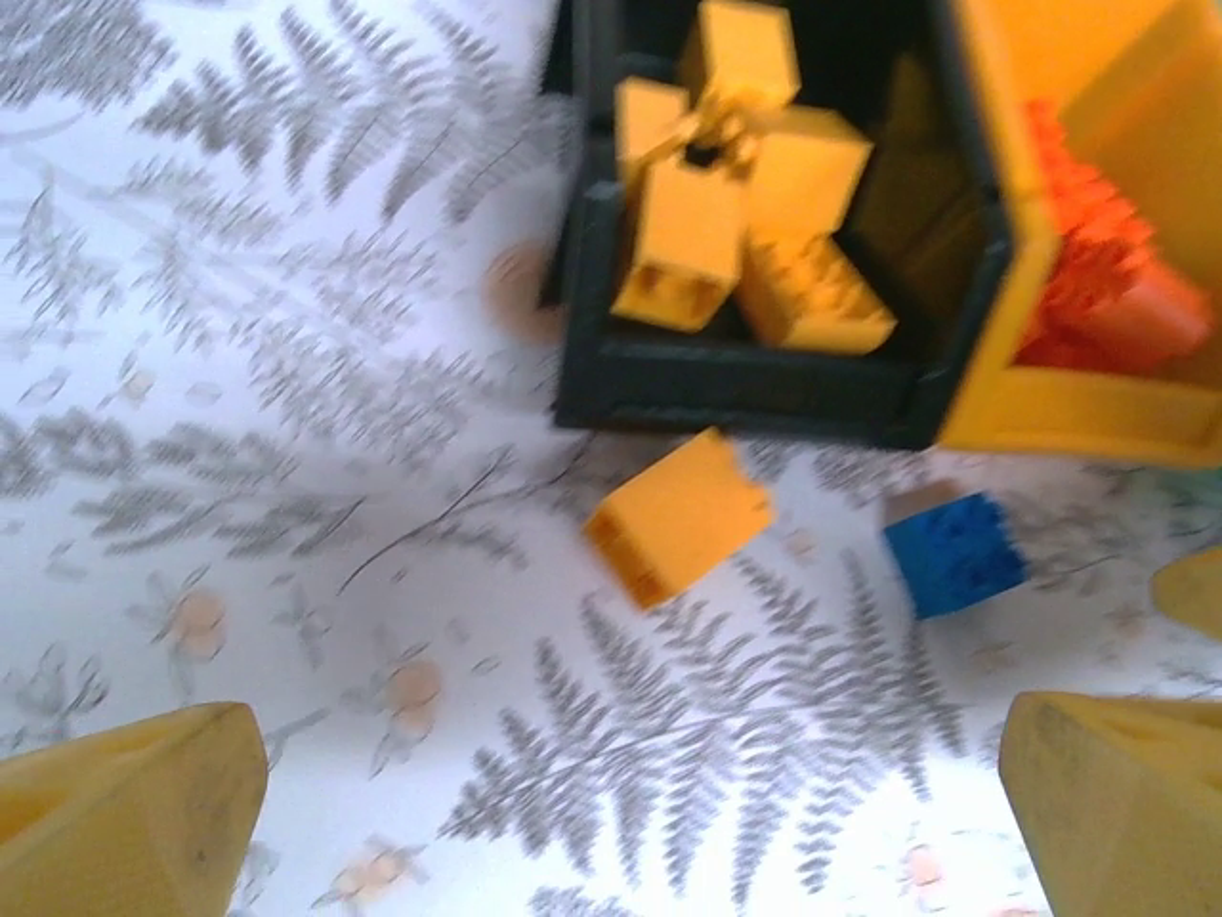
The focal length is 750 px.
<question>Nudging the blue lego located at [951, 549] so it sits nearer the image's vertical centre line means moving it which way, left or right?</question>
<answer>left</answer>
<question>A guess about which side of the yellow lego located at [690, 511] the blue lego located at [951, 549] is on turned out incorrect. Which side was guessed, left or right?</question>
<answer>left</answer>
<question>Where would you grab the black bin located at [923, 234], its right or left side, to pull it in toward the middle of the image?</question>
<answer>left</answer>
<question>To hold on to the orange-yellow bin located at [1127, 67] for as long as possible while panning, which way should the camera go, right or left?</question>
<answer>right</answer>
